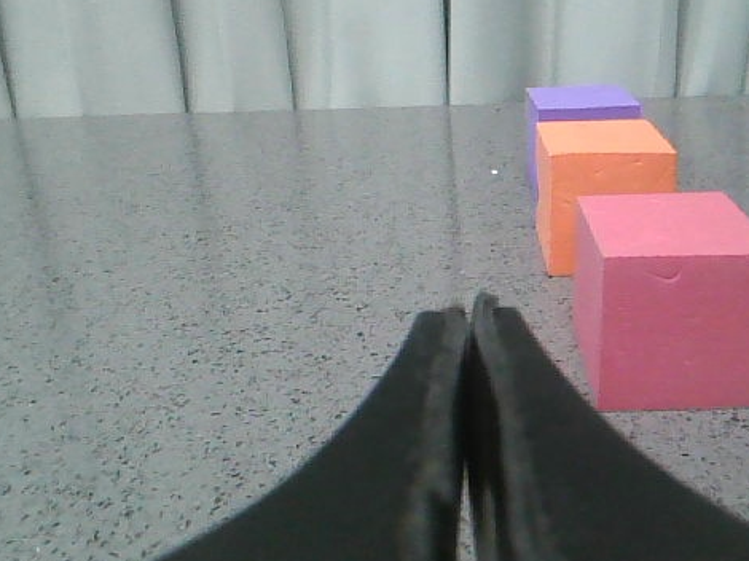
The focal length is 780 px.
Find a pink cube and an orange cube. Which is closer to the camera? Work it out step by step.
Pink cube: pixel (676, 270), depth ≈ 25.8 cm
Orange cube: pixel (598, 155), depth ≈ 36.0 cm
Comparison: 25.8 < 36.0
Closer to the camera: pink cube
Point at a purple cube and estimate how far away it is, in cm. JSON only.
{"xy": [566, 102], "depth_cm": 46.6}
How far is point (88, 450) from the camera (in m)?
0.265
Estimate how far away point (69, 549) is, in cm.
22.4
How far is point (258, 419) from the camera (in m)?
0.277
